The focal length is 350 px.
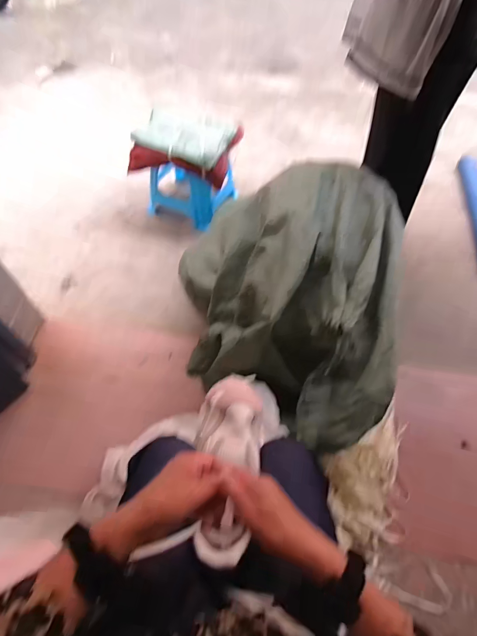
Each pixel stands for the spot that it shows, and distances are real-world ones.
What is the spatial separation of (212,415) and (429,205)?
1.648m

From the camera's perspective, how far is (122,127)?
2119 mm

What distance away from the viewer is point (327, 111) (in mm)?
2208

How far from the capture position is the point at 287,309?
0.869 meters

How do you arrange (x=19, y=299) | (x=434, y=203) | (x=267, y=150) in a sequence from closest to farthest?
(x=19, y=299) → (x=434, y=203) → (x=267, y=150)

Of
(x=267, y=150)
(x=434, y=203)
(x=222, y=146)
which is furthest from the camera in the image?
(x=267, y=150)

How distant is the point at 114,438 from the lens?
0.999 metres

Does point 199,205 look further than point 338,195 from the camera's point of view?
Yes

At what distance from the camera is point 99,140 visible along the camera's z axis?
2.082 m

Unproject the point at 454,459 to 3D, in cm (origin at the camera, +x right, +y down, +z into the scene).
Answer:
(58.3, 38.2, 94.2)

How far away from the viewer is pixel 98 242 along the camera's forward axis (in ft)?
4.593

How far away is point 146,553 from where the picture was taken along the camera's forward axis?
0.463 meters

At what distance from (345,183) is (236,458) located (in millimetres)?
772

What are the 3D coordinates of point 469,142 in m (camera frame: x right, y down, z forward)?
(1.342, -1.021, 2.024)

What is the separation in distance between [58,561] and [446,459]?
0.989 metres

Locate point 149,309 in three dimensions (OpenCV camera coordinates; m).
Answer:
(-0.306, -0.031, 1.201)

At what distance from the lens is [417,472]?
3.303ft

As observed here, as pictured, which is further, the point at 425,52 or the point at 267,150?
the point at 267,150

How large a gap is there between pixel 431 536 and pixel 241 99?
8.209ft

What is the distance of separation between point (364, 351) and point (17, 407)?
92.9cm

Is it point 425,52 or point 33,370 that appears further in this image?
point 33,370

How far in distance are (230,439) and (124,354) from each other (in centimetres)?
63.9

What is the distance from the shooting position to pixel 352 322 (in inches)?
30.35
